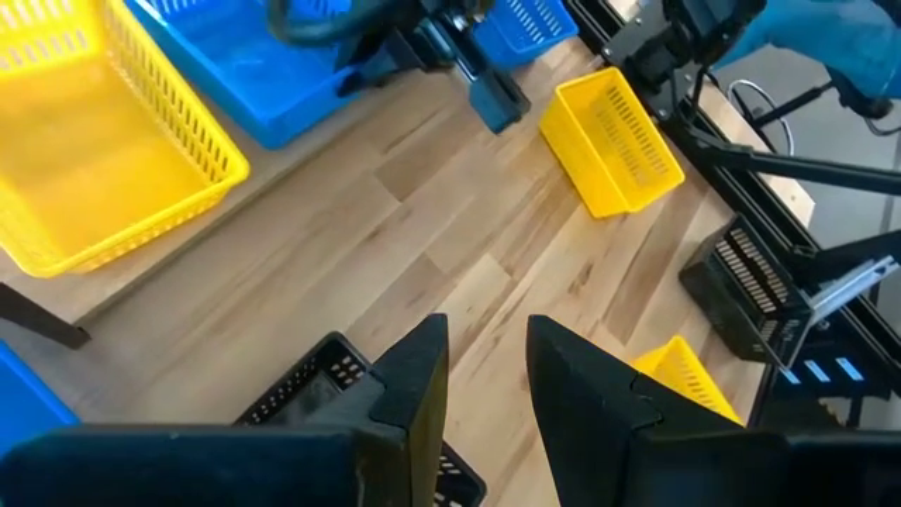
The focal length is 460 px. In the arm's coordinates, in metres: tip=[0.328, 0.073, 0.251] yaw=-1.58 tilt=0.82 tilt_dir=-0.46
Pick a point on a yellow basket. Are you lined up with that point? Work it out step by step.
Yellow basket: at (123, 161)
Where the gripper would land if lowered vertically: (317, 402)
Gap right in the picture ≈ -0.145 m
Gap up in the picture ≈ 0.141 m
Picture right, in the arm's axes = (cos(yaw), sin(yaw)) = (cos(-1.58), sin(-1.58)) = (-0.009, -1.000)
Picture up, in the arm's axes = (-sin(yaw), cos(yaw)) = (1.000, -0.009)
Move = gap right × picture right + gap up × picture up = -0.145 × (-0.009, -1.000) + 0.141 × (1.000, -0.009) = (0.142, 0.144) m
Goal = tip + move = (0.328, 0.073) + (0.142, 0.144) = (0.470, 0.217) m
Distance to move = √(0.142² + 0.144²) = 0.202 m
Lined up (within 0.02 m)? 0.202 ≥ 0.02, so no
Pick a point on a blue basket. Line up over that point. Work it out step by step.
Blue basket: at (271, 82)
Where the gripper would land if lowered vertically: (317, 402)
Gap right in the picture ≈ -0.069 m
Gap up in the picture ≈ 0.242 m
Picture right, in the arm's axes = (cos(yaw), sin(yaw)) = (cos(-1.58), sin(-1.58)) = (-0.009, -1.000)
Picture up, in the arm's axes = (-sin(yaw), cos(yaw)) = (1.000, -0.009)
Move = gap right × picture right + gap up × picture up = -0.069 × (-0.009, -1.000) + 0.242 × (1.000, -0.009) = (0.243, 0.067) m
Goal = tip + move = (0.328, 0.073) + (0.243, 0.067) = (0.571, 0.140) m
Distance to move = √(0.243² + 0.067²) = 0.252 m
Already lined up (within 0.02 m)? 0.252 ≥ 0.02, so no
